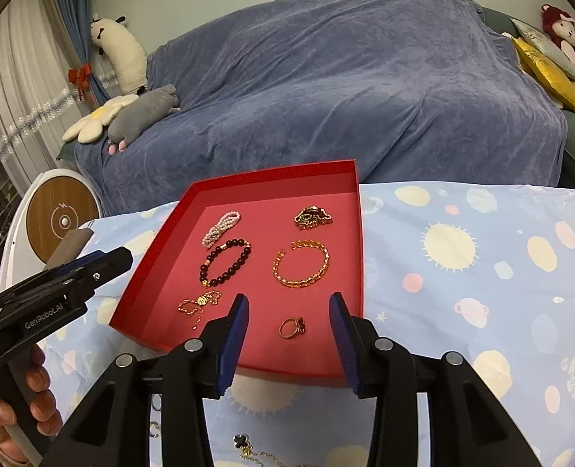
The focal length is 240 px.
Input: The point at (99, 271) vs the point at (396, 80): is the first one nearer the camera?
Output: yes
Input: Looking at this photo, what's the depth of the point at (327, 313) (centimetres)? Tell me briefly.
Output: The camera is 20.4 cm from the point at (327, 313).
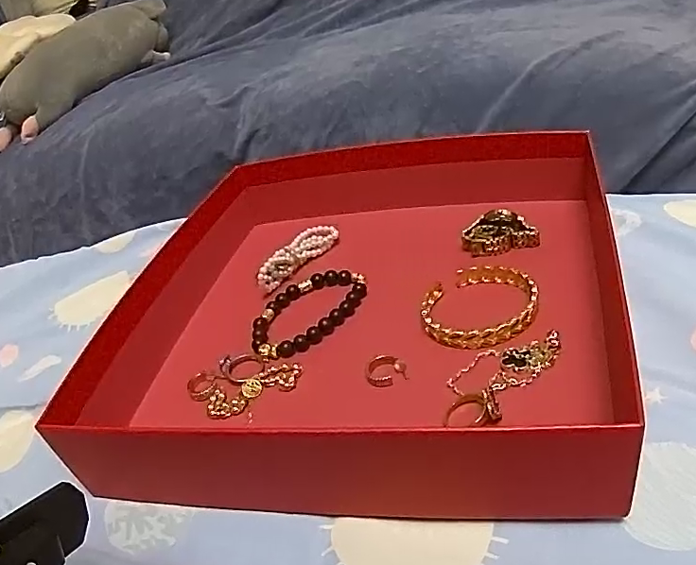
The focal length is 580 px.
Input: The point at (681, 205) vs the point at (386, 346): is the first one nearer the camera?
Output: no
Input: Looking at this photo, what's the depth of the point at (518, 156) (centimetres)? Tell me briefly.
Output: The camera is 34.9 cm from the point at (518, 156).
